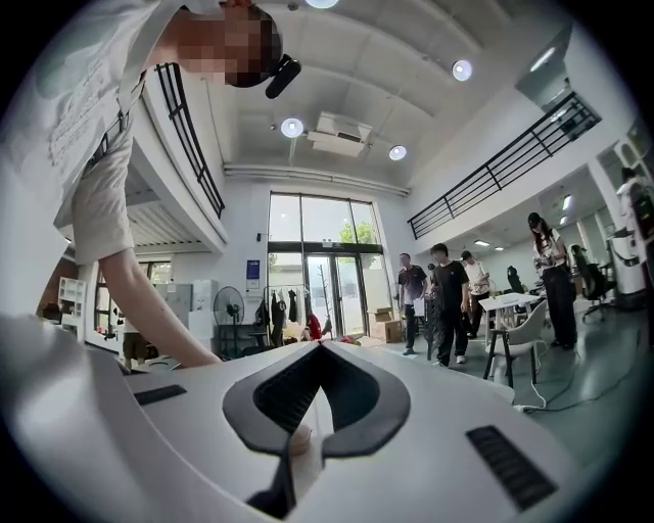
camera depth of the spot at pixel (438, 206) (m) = 3.704
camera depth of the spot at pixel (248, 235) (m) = 3.479
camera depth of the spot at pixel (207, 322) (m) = 2.373
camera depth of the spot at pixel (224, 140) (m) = 2.666
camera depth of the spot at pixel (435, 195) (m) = 3.829
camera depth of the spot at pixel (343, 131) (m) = 2.858
